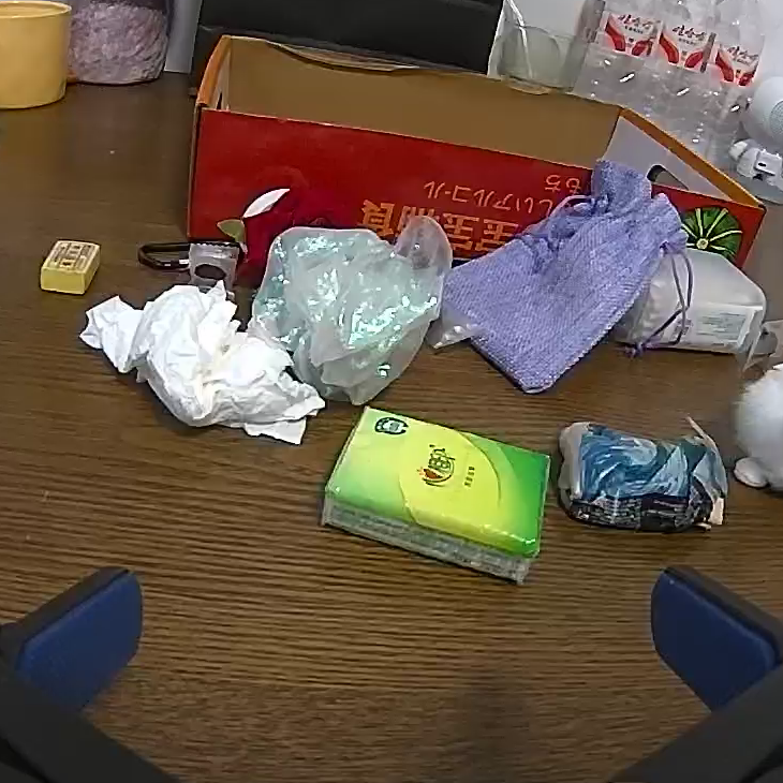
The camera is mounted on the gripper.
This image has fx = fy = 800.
Putting the small yellow block at (73,267) into the spot the purple pouch currently occupies means moving it which way in the image, left or right? Answer: Right
To switch this shot from landscape to portrait, suppose you rotate it a quarter turn to the right, clockwise. Would the purple pouch then sit below or above the green tissue pack? Answer: Below
Rejecting the object shown lower in the frame, which of the yellow mug or the small yellow block at (73,267) would be chosen? Answer: The yellow mug
Moving a pointer leftward across the image, is the green tissue pack reached after the small yellow block at (73,267)? Answer: No
Pushing the crumpled white tissue over toward the yellow mug: left or right, camera view? Answer: Left
In a mirrored copy of the camera image, which side of the yellow mug would the crumpled white tissue appear on: right or left? Answer: Left
